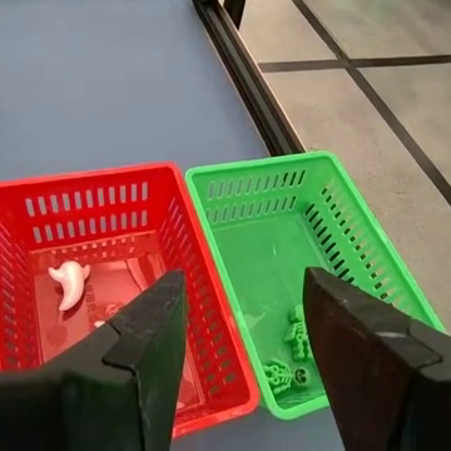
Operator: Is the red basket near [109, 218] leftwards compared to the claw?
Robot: yes
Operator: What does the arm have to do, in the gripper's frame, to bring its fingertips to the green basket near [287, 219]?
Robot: 5.5 cm to the right; 5.2 cm down; 20.4 cm forward
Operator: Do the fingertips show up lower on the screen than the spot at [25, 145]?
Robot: yes
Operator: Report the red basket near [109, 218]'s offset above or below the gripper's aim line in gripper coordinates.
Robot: 3.5 cm down
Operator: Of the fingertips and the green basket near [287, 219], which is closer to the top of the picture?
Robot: the green basket near [287, 219]
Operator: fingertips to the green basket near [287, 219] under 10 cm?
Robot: no
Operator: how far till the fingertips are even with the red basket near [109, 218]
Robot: 16.0 cm
